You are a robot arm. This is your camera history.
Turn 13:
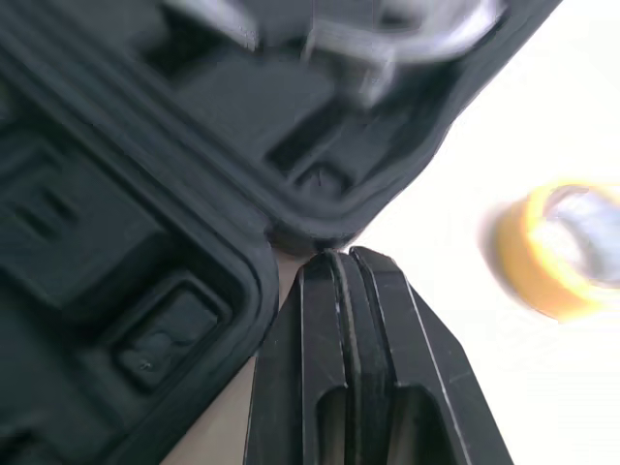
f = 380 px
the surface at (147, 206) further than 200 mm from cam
No
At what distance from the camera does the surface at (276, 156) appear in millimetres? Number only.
114
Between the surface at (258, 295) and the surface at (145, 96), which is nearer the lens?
surface at (258, 295)
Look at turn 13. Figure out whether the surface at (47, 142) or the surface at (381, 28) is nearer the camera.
surface at (47, 142)
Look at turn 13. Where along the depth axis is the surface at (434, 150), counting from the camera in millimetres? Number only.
121
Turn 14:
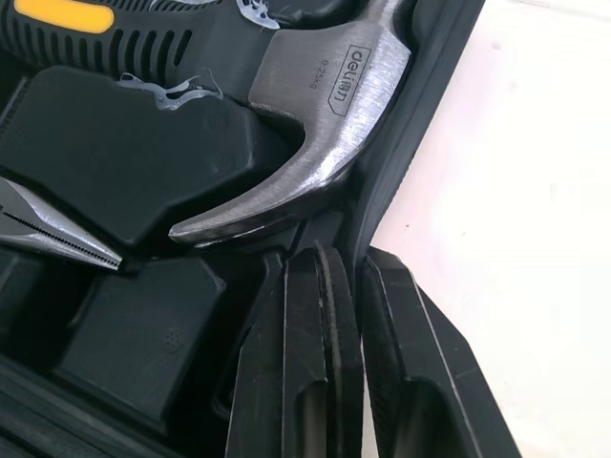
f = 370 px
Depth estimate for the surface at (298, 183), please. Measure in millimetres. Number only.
93
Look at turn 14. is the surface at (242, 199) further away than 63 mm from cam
Yes
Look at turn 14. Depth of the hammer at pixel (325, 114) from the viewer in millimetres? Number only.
95
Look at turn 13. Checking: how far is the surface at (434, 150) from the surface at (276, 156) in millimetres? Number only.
50
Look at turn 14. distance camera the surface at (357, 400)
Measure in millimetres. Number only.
61
